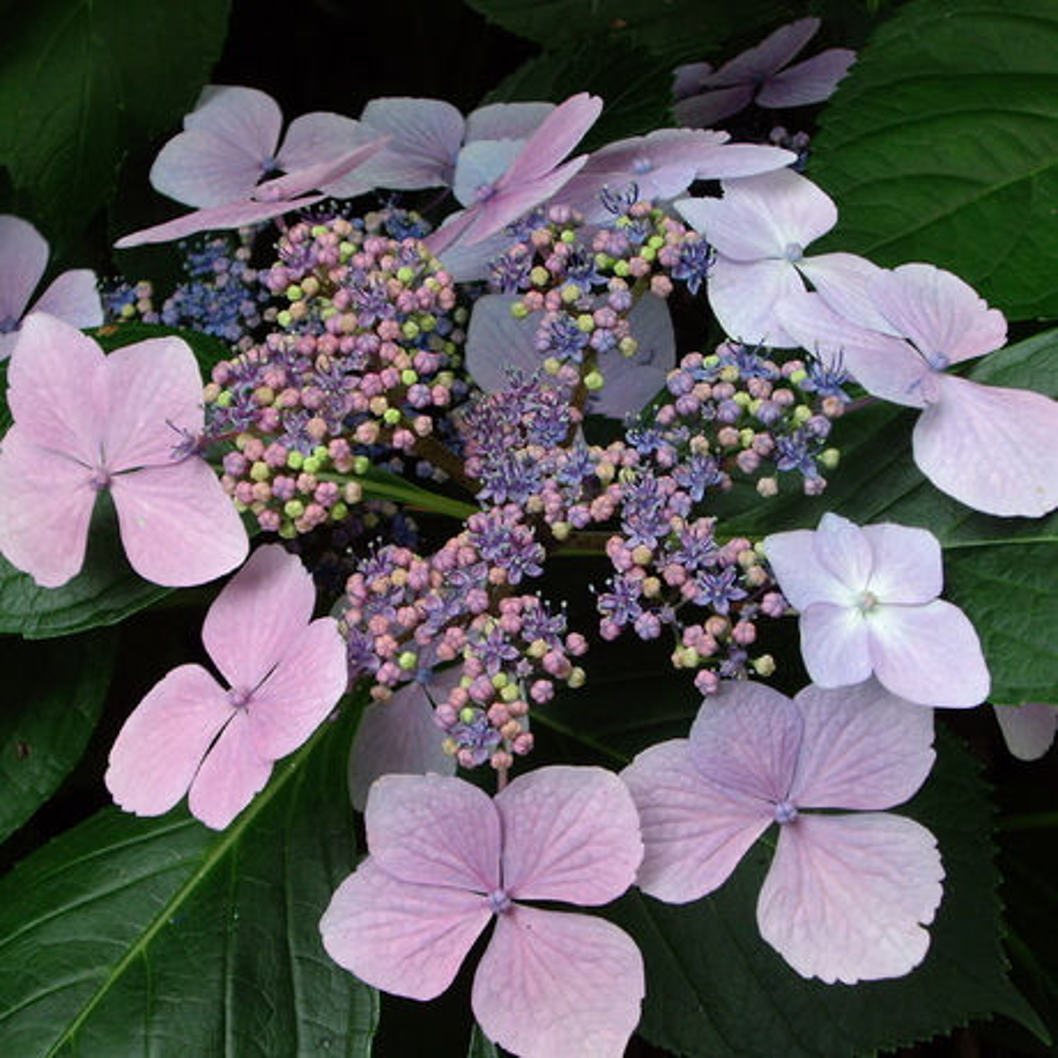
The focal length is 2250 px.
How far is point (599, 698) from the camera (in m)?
0.35
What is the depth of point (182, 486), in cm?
30.6
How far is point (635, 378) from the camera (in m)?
0.36
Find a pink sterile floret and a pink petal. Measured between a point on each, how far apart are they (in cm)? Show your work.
Pink sterile floret: pixel (817, 856), depth ≈ 29.5 cm
Pink petal: pixel (852, 895), depth ≈ 29.1 cm
Offset in the image plane ≈ 0.6 cm
Depth offset = 29.5 - 29.1 = 0.4 cm
Total distance = √(offset in the image plane² + depth offset²) = √(0.6² + 0.4²) = 0.7 cm
